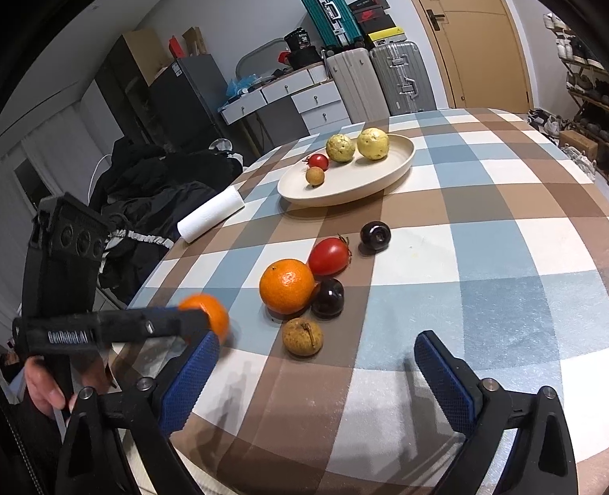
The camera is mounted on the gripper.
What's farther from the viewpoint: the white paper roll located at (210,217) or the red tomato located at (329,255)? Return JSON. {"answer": "white paper roll"}
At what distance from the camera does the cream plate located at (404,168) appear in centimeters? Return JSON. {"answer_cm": 25.4}
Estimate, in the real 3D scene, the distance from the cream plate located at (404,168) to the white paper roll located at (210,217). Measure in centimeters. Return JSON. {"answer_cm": 32.4}
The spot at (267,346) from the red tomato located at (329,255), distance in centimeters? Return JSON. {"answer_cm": 8.9}
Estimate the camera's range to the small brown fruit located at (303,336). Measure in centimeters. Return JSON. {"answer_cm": 14.5}
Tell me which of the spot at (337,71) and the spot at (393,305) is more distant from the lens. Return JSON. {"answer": "spot at (337,71)"}
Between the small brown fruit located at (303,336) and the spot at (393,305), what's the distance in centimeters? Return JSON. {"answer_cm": 6.7}
